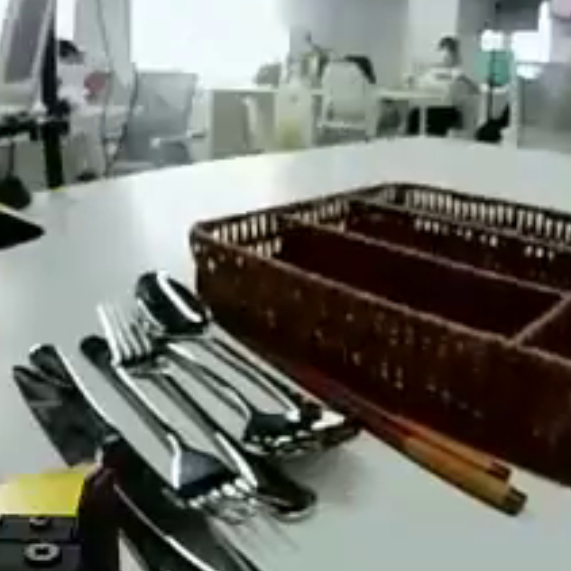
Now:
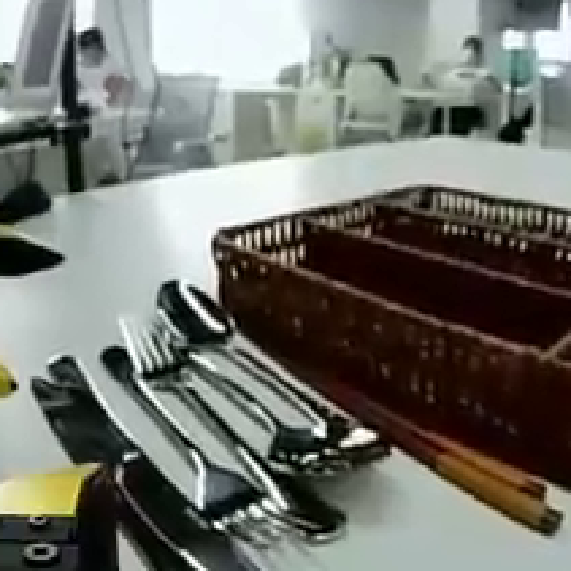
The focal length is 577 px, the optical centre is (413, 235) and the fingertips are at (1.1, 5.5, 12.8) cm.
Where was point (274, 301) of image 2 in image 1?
[249, 292]
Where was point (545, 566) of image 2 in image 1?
[512, 547]
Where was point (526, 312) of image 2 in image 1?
[495, 304]
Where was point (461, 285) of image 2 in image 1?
[432, 277]
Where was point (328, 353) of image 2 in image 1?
[301, 341]
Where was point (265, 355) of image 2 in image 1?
[240, 343]
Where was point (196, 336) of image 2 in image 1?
[173, 326]
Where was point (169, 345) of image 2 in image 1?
[147, 334]
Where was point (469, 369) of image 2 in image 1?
[437, 356]
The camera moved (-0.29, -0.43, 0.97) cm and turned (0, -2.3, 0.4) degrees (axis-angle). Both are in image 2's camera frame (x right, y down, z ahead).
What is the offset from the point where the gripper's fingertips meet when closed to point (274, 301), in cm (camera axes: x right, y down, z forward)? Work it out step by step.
In image 1: (249, 292)
Lens distortion: small
Without the rotation = (249, 292) rotated by (0, 2.3, -0.4) degrees = (274, 292)
Disparity in y = 292 - 301 = -9 px, too small to triangulate
Depth ≈ 33.5 cm
Right of the camera ≈ -8.3 cm
Down from the camera ≈ 3.9 cm
Offset = (right, down, depth) - fingertips = (-8.3, 3.9, 33.5) - (1.1, 5.5, 12.8) = (-9.4, -1.6, 20.7) cm
Would closing now pinch that exact spot? no
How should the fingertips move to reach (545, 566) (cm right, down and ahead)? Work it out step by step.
In image 1: (512, 547)
Lens distortion: too large to triangulate
Depth ≈ 18.1 cm
Right of the camera ≈ 4.8 cm
Down from the camera ≈ 12.1 cm
Offset = (right, down, depth) - fingertips = (4.8, 12.1, 18.1) - (1.1, 5.5, 12.8) = (3.7, 6.6, 5.3) cm
Would closing now pinch that exact spot? no
